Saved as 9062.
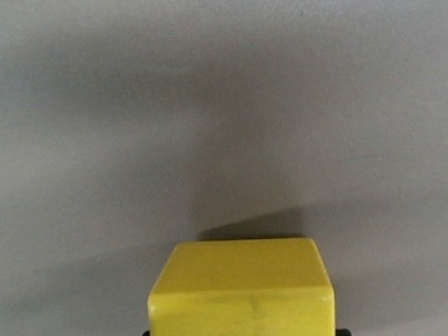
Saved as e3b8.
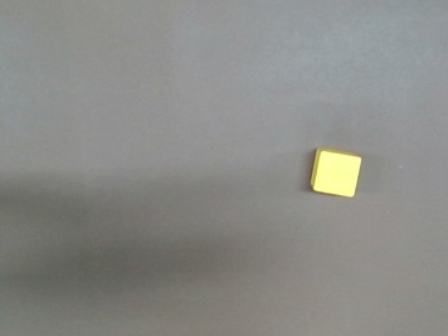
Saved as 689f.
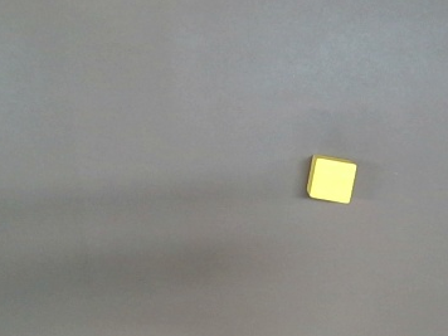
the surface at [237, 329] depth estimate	66.9 centimetres
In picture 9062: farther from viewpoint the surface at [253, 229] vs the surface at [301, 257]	the surface at [253, 229]
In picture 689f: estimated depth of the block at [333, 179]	58.7 centimetres
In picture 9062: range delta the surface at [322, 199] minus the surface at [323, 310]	5.0 centimetres
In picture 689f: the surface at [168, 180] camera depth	65.2 centimetres
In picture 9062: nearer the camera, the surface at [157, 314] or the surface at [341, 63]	the surface at [157, 314]
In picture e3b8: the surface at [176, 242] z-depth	65.8 centimetres
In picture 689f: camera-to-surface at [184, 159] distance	64.6 centimetres
